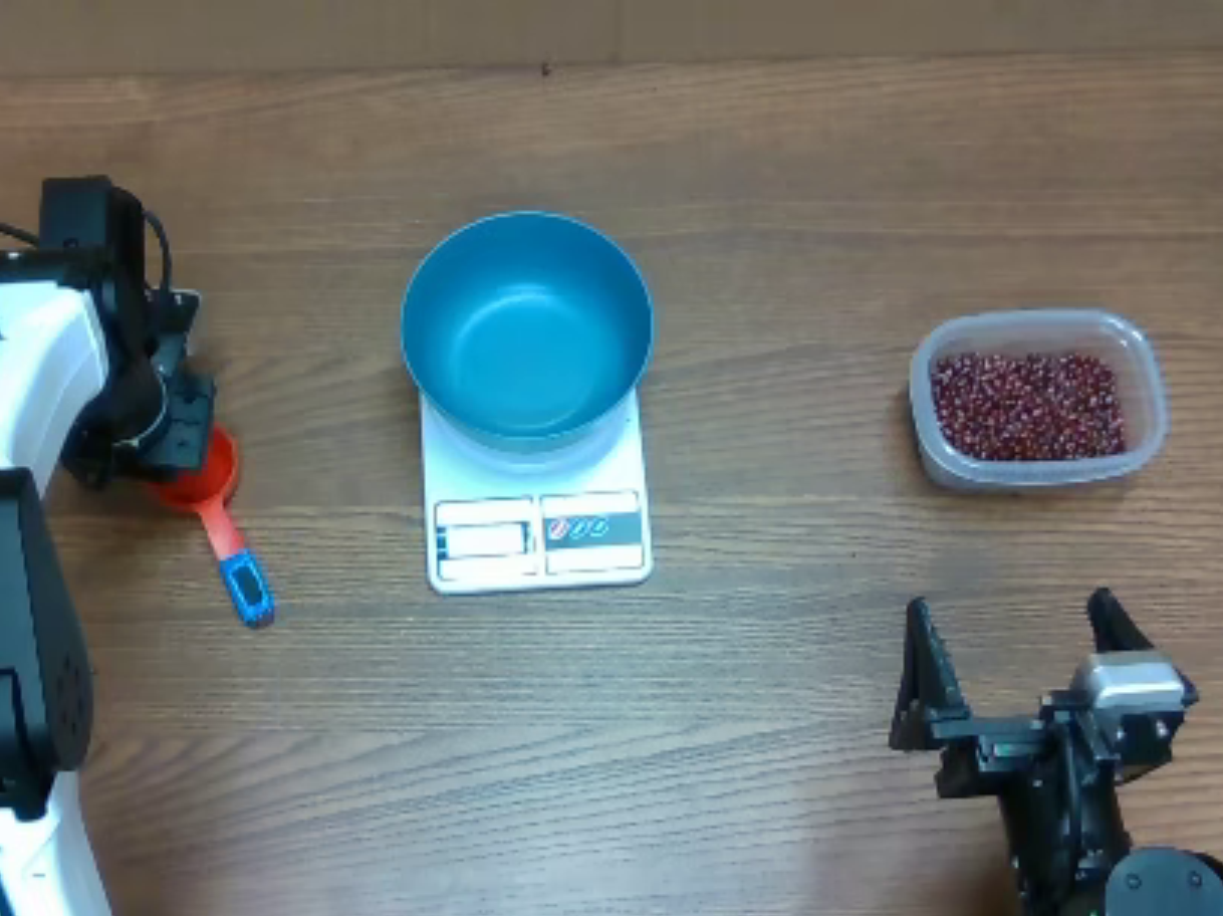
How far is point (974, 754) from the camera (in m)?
0.684
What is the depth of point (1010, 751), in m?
0.684
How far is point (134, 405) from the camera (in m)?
0.801
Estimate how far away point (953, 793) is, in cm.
73.1
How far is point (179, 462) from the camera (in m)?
0.863
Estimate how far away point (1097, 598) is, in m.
0.750
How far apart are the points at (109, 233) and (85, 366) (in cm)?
14.4
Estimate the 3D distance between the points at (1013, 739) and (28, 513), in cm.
47.8
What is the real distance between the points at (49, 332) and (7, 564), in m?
0.164
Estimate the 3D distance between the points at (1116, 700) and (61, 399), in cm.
56.9
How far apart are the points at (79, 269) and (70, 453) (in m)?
0.204
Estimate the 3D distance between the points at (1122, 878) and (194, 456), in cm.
57.0
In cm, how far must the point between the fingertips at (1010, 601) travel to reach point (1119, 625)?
5.5
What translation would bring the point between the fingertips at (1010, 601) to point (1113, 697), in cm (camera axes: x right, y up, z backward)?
5.4, -5.2, 0.5
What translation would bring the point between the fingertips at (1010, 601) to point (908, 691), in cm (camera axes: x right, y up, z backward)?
-5.7, -4.9, 0.4
